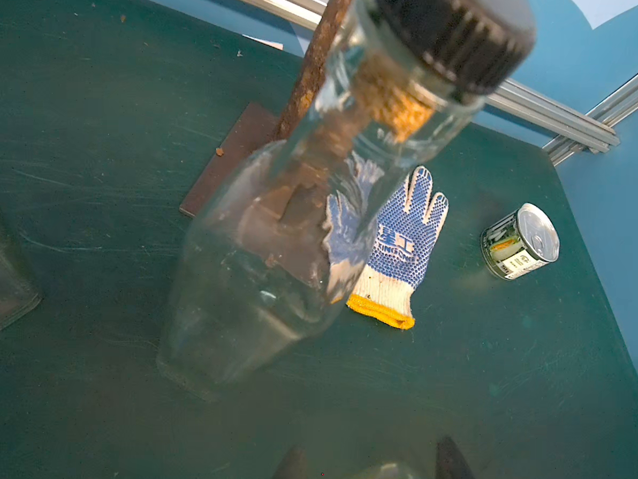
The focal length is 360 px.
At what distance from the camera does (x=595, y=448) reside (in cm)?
38.6

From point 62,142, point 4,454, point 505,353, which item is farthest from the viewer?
point 505,353

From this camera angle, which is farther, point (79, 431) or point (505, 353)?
point (505, 353)

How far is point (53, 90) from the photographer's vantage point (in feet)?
0.99

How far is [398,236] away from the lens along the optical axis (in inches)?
14.55

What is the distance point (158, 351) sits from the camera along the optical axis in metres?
0.26

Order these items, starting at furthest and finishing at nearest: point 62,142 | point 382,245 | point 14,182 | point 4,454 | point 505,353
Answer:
point 505,353 → point 382,245 → point 62,142 → point 14,182 → point 4,454

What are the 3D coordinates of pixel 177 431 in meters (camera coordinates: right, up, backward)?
(-0.088, -0.115, -0.246)

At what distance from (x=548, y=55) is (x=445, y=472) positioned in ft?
1.89

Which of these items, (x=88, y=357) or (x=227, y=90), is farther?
(x=227, y=90)

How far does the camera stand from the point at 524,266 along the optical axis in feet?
1.32

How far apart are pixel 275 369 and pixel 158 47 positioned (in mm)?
291

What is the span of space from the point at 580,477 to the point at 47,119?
0.59 m

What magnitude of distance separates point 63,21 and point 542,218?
510 millimetres

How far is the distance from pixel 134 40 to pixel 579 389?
0.60 meters

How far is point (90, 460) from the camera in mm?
225

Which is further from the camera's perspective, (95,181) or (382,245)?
(382,245)

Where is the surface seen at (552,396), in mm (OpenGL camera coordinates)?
(278, -174, -389)

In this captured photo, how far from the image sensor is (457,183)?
0.47 metres

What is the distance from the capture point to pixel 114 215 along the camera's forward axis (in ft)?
0.93

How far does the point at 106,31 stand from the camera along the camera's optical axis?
342 mm

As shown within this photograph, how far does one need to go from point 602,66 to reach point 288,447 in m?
0.63

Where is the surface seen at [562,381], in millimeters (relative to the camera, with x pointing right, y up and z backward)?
(303, -164, -405)
